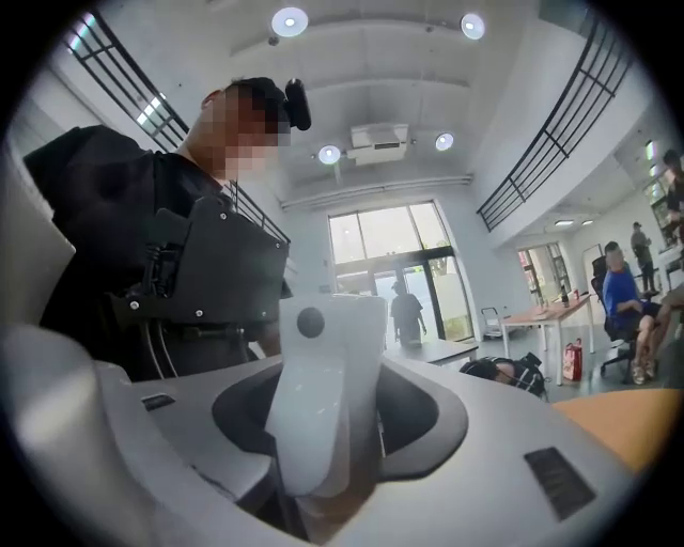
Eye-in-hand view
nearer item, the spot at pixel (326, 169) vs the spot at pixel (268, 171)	spot at pixel (268, 171)
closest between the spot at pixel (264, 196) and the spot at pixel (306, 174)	spot at pixel (264, 196)
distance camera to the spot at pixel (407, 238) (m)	5.8
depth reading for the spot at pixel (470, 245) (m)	5.0
